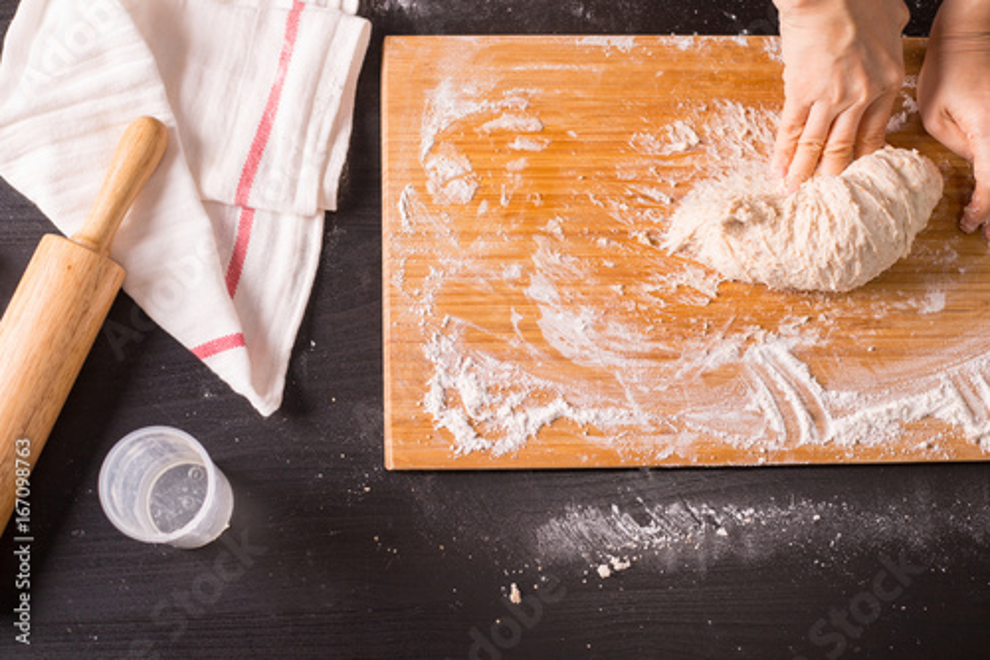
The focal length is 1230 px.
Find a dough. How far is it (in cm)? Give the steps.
Position in the image: (810, 222)
Endpoints: (666, 244), (937, 203)
Size in pixels = sqrt((937 - 666)^2 + (244 - 203)^2) = 274 px
True size ≈ 17.9 cm
Depth = focal length * true size / size in pixels = 1230 * 17.9 / 274 = 80.4 cm
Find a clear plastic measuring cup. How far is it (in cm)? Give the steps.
Position in the image: (165, 488)
Endpoints: (107, 456), (228, 522)
Size in pixels = sqrt((228 - 107)^2 + (522 - 456)^2) = 138 px
True size ≈ 8.9 cm
Depth = focal length * true size / size in pixels = 1230 * 8.9 / 138 = 79.3 cm
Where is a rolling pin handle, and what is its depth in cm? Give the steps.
Position in the image: (123, 183)
Endpoints: (90, 248), (157, 119)
Size in pixels = sqrt((157 - 90)^2 + (248 - 119)^2) = 145 px
True size ≈ 9.4 cm
Depth = focal length * true size / size in pixels = 1230 * 9.4 / 145 = 79.7 cm
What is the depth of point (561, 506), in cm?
81.9
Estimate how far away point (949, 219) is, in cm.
85.2
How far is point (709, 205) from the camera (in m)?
0.82
